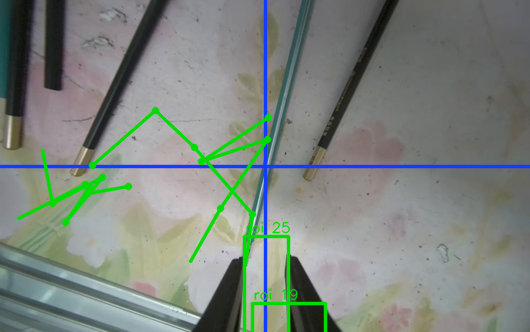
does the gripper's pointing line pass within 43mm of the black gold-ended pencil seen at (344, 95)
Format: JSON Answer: {"estimate": false}
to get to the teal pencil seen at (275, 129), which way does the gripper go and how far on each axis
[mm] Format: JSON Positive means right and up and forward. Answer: {"right_mm": 8, "up_mm": 48, "forward_mm": 67}
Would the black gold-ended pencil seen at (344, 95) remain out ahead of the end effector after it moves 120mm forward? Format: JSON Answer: {"estimate": false}
